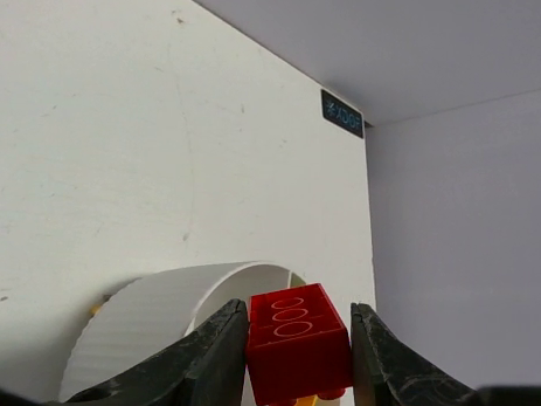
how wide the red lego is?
29 mm
